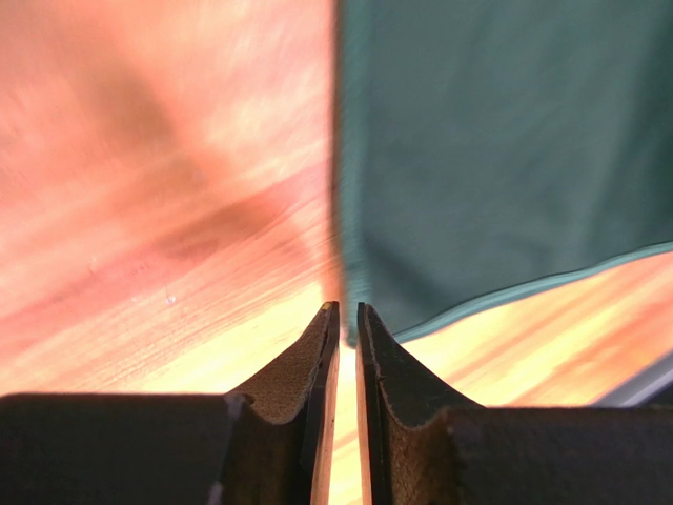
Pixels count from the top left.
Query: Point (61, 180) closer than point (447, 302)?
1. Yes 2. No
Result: 1
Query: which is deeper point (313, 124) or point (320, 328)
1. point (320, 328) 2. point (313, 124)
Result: 2
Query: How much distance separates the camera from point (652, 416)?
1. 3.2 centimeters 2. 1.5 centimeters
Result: 1
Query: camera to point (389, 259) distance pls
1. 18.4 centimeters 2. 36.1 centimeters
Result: 1
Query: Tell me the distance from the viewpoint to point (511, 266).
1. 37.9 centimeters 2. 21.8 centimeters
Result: 2
